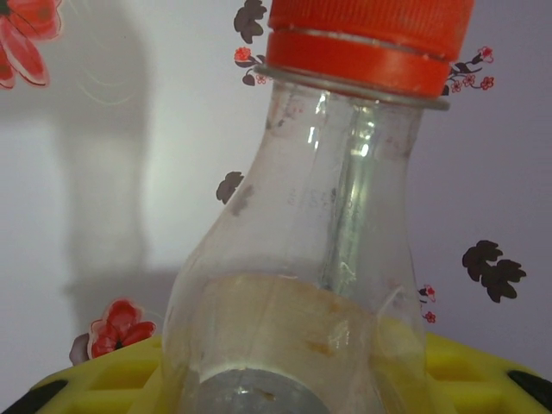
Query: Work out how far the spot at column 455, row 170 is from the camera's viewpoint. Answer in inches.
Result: 13.4 inches
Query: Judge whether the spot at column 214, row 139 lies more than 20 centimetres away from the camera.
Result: yep
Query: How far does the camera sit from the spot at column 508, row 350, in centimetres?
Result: 29.6 centimetres
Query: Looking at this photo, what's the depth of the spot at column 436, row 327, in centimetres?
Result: 36.0 centimetres
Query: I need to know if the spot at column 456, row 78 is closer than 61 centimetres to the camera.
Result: yep
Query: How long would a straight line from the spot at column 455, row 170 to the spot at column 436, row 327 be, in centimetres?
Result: 16.9 centimetres
